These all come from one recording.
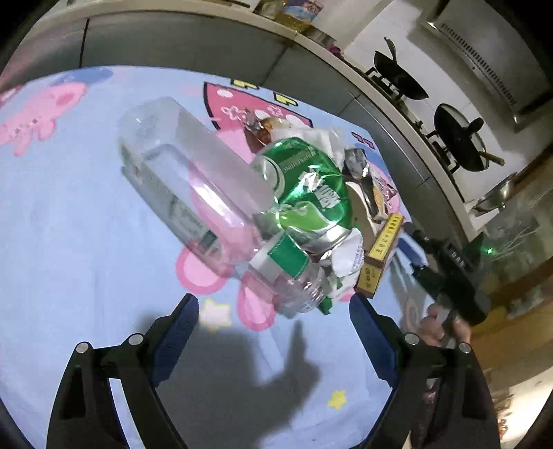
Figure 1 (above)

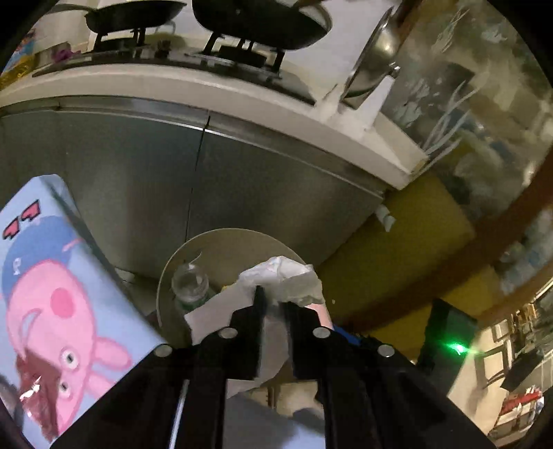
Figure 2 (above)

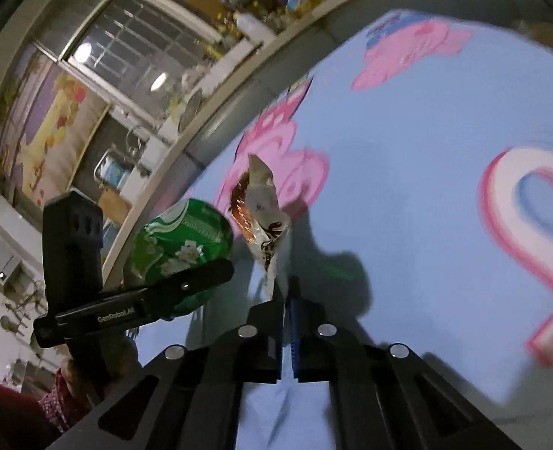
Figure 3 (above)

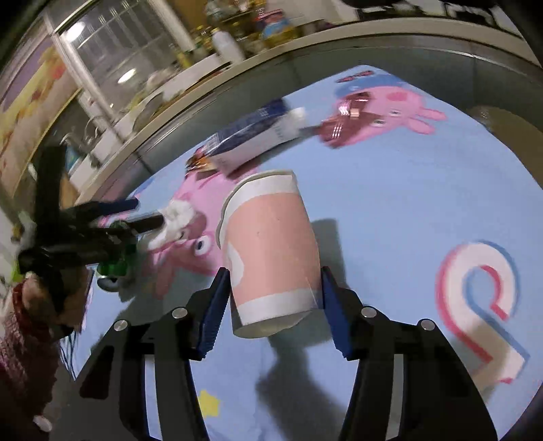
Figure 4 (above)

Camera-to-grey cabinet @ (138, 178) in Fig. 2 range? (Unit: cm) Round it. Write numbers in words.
Thirty-eight centimetres.
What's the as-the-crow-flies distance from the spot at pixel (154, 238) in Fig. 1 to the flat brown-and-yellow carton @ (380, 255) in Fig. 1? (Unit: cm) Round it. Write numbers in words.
Twenty-two centimetres.
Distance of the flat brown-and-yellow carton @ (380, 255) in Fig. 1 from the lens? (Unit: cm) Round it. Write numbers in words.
Twenty centimetres.
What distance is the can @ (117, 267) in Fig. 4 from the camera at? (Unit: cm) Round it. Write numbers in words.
Twenty-one centimetres.
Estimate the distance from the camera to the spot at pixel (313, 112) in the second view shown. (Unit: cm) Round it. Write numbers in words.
Thirty-one centimetres.
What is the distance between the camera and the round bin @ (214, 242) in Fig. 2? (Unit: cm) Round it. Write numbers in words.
Twenty-nine centimetres.
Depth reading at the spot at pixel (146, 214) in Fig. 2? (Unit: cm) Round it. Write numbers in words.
Forty-six centimetres.
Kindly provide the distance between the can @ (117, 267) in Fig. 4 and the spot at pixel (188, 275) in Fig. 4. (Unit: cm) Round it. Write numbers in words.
Eleven centimetres.
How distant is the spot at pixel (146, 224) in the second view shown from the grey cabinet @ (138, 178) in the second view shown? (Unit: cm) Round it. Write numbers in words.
Fourteen centimetres.
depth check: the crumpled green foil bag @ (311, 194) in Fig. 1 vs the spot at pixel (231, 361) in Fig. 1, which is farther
The crumpled green foil bag @ (311, 194) in Fig. 1.
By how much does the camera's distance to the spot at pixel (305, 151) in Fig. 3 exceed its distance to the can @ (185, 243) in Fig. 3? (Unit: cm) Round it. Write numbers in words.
Five centimetres.
